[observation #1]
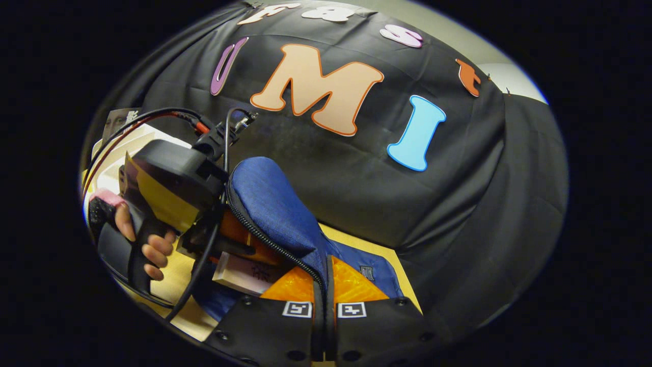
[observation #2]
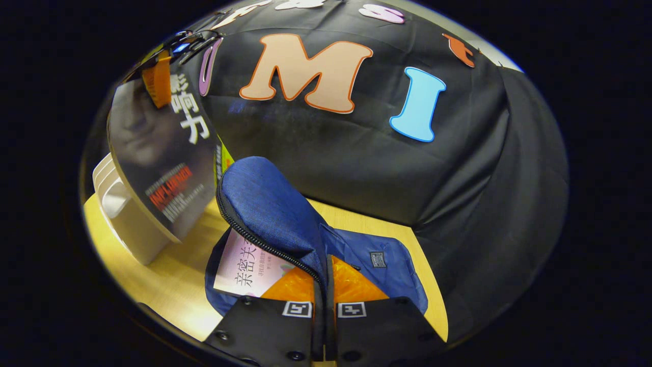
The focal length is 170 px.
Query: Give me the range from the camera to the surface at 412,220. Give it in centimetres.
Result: Depth: 59.5 cm.
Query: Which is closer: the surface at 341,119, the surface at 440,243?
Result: The surface at 341,119 is closer to the camera.
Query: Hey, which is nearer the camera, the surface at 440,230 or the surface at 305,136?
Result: The surface at 305,136 sits closer.
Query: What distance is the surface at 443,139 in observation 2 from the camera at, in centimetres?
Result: The depth is 43.5 cm.
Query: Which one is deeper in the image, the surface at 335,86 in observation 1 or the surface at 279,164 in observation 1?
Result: The surface at 279,164 in observation 1 is deeper.
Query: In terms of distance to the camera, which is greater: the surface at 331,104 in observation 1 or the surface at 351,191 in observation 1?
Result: It would be the surface at 351,191 in observation 1.
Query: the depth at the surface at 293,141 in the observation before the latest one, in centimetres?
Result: Somewhere near 50.7 cm.
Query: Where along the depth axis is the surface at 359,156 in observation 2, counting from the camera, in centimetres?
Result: Depth: 50.1 cm.
